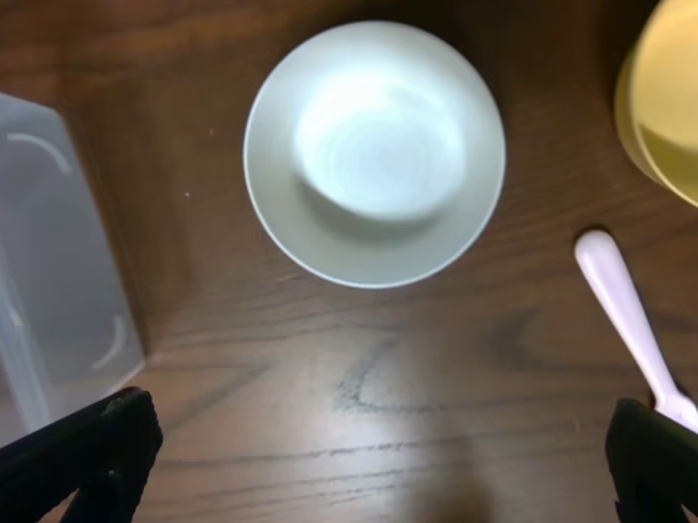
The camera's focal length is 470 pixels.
(1) Is the container at <28, 346> less than 30 cm from where the fingers end? Answer yes or no.
Solution: yes
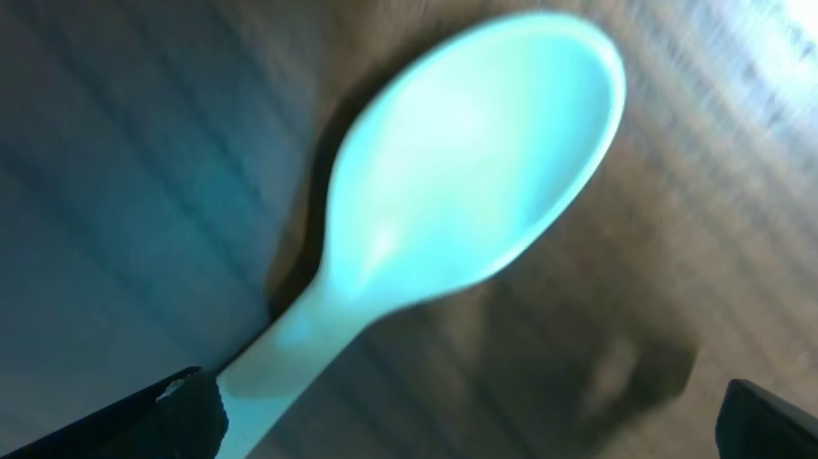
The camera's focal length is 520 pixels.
(2) Is the white plastic utensil at <473, 151> less than 8 cm from where the fingers end? Answer yes or no.
Solution: yes
